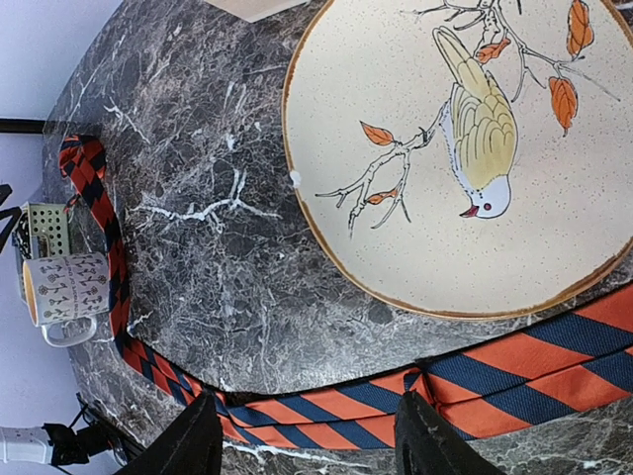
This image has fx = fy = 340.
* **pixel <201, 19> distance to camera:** 27.0 centimetres
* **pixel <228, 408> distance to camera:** 27.3 centimetres
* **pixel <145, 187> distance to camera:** 33.8 centimetres
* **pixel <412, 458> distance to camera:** 7.8 centimetres
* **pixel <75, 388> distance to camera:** 69.4 centimetres
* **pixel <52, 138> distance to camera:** 59.4 centimetres
